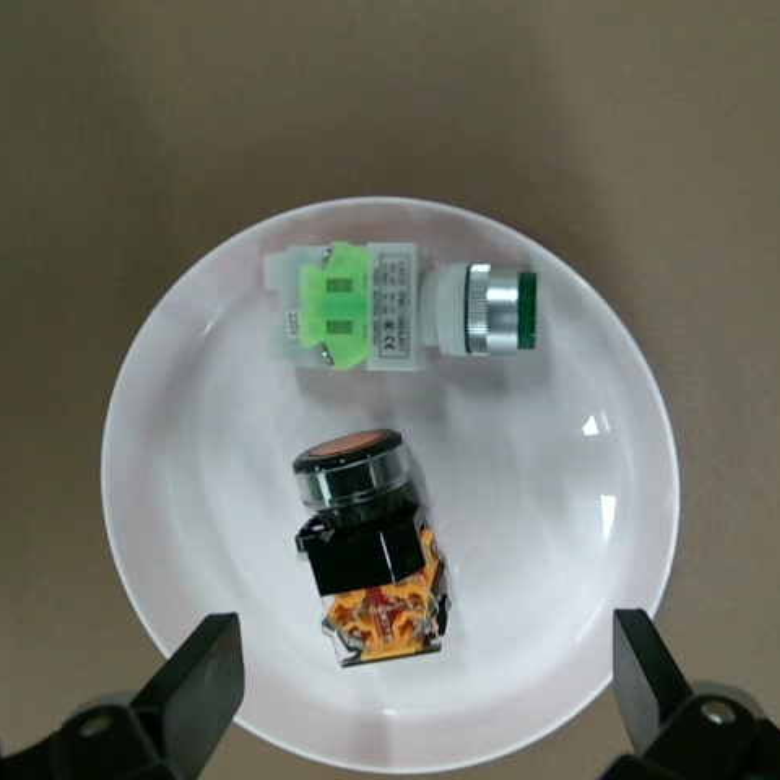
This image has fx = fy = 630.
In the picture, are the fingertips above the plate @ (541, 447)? No.
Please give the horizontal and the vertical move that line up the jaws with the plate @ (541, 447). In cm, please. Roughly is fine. Adjust 4 cm right and 4 cm up.
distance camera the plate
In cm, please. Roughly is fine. Around 21 cm.
